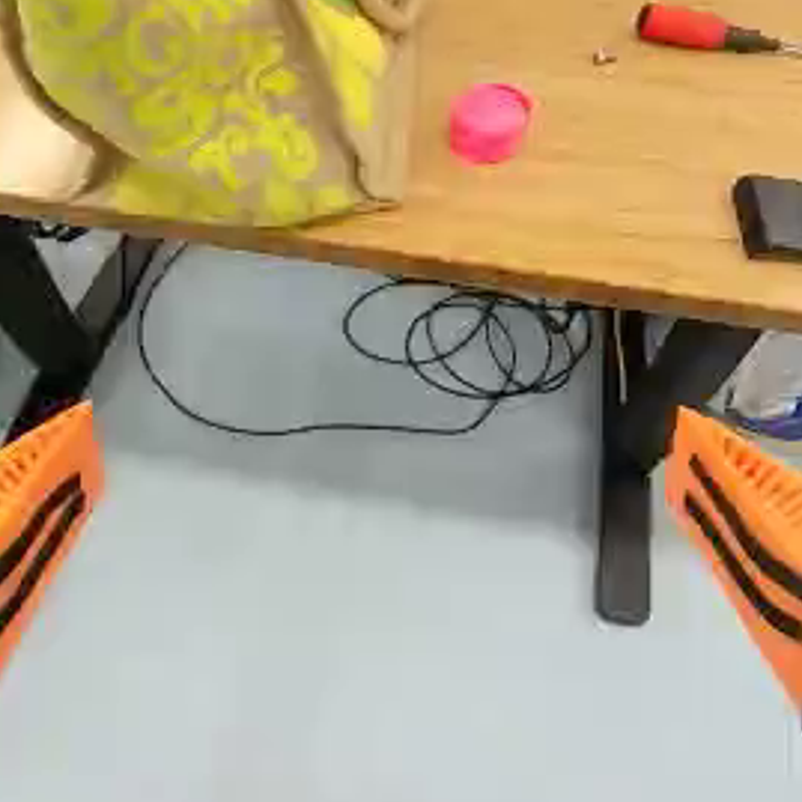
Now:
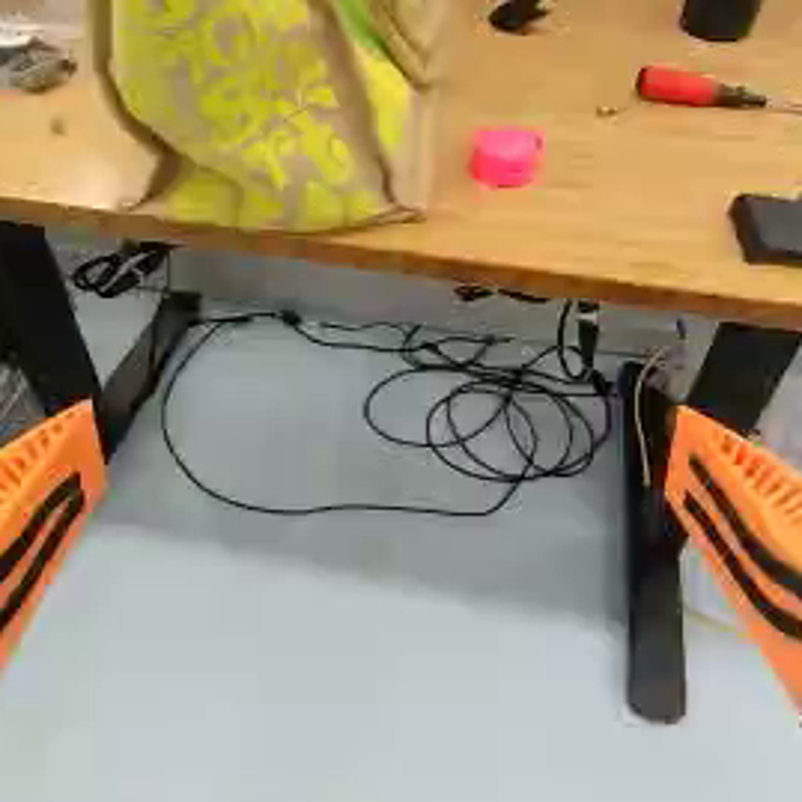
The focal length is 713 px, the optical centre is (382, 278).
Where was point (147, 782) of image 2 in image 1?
[145, 697]
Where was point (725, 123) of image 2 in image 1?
[734, 73]
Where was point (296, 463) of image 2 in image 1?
[276, 385]
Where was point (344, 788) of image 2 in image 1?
[330, 696]
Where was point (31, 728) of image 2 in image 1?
[31, 651]
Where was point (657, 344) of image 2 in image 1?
hidden
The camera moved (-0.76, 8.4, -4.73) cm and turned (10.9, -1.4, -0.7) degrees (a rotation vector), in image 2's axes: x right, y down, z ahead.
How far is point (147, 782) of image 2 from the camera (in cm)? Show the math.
Match in image 1: (145, 697)
Lens distortion: small
Without the rotation = (145, 697) rotated by (-10.9, 1.4, 0.7) degrees = (124, 897)
Parallax in y = 897 - 782 = 115 px
Pixels from centre = 897 - 278 = 619 px
Depth = (focal length * move down - pixels from centre * move ahead) / parallax = (713 * 8.4 - 619 * (-4.73)) / 115 = (5989.2 - (-2927.87)) / 115 = 8917.07 / 115 = 77.5 cm
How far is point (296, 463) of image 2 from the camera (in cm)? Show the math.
Match in image 1: (276, 385)
Lens distortion: small
Without the rotation = (276, 385) rotated by (-10.9, 1.4, 0.7) degrees = (287, 528)
Parallax in y = 528 - 463 = 65 px
Pixels from centre = 528 - 278 = 250 px
Depth = (focal length * move down - pixels from centre * move ahead) / parallax = (713 * 8.4 - 250 * (-4.73)) / 65 = (5989.2 - (-1182.5)) / 65 = 7171.7 / 65 = 110.3 cm
